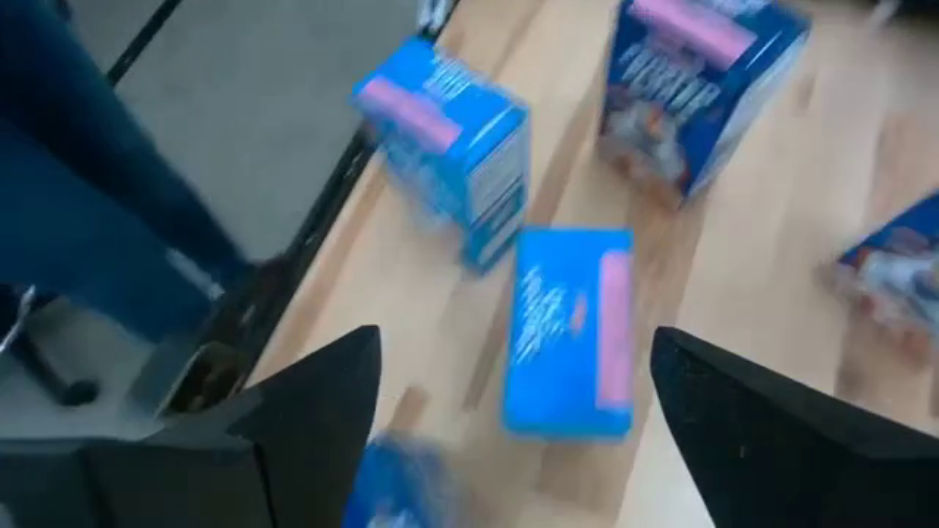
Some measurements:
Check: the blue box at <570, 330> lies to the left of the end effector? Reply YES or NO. NO
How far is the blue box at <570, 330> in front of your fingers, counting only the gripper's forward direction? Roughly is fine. 4 cm
